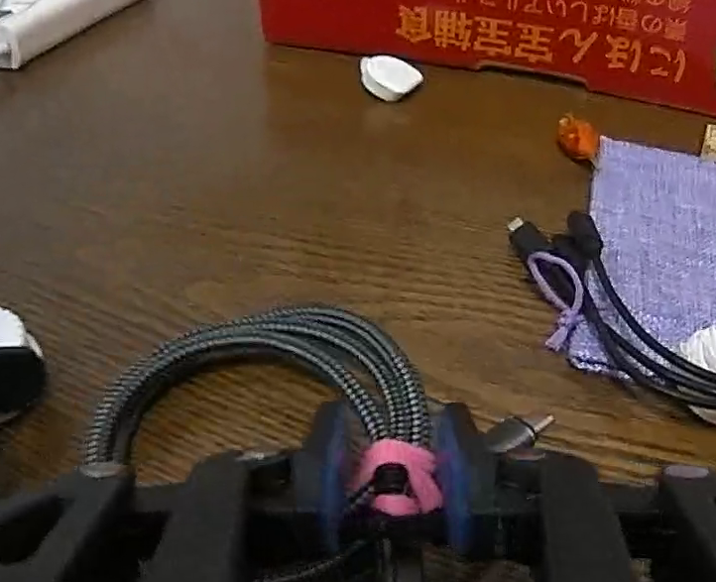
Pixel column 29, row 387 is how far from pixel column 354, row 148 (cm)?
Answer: Approx. 17.7 cm.
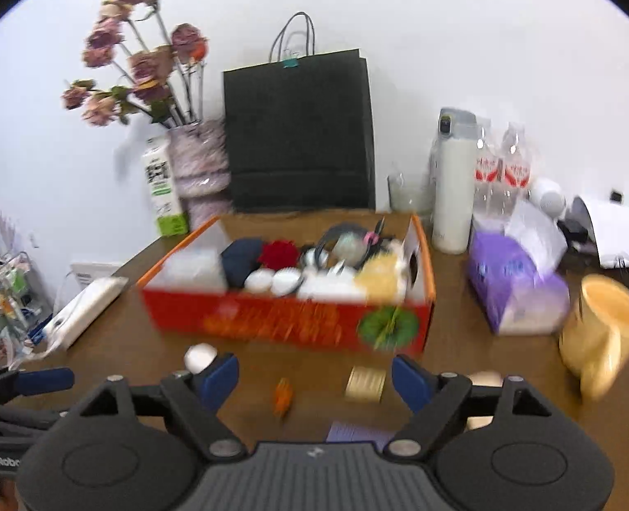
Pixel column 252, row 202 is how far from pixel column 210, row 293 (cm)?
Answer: Approx. 29.2 cm.
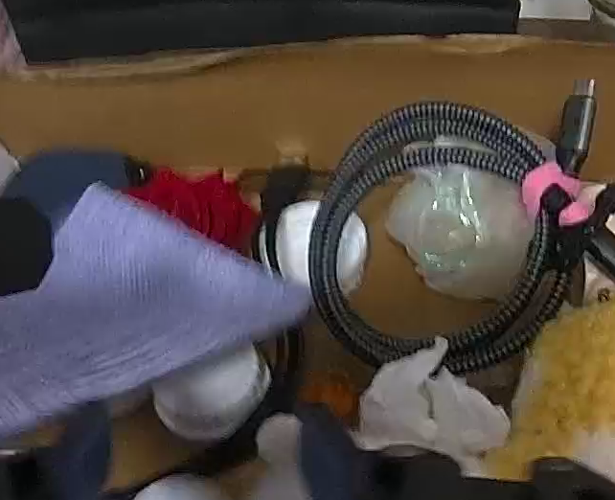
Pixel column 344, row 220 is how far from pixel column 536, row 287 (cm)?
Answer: Approx. 7.0 cm.
